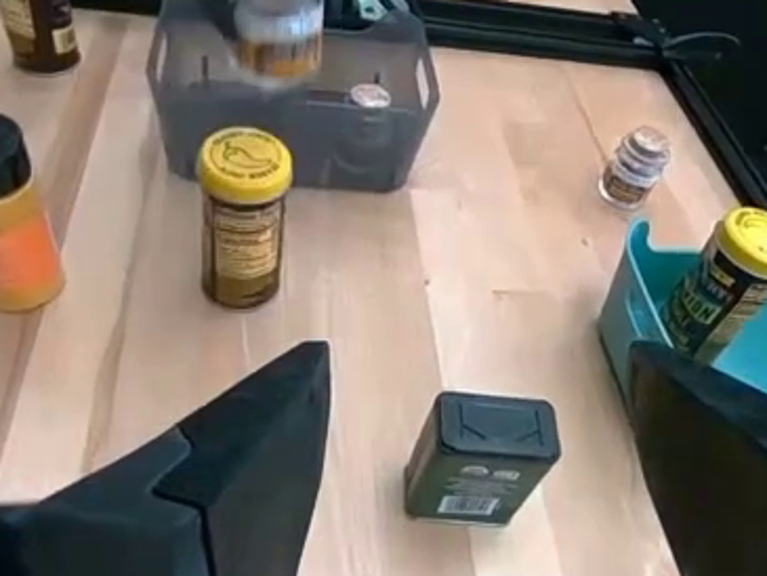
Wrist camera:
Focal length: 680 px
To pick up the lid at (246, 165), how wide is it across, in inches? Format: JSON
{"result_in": 2}
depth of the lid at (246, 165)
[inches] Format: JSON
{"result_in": 14}
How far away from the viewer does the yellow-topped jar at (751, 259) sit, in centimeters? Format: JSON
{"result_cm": 38}
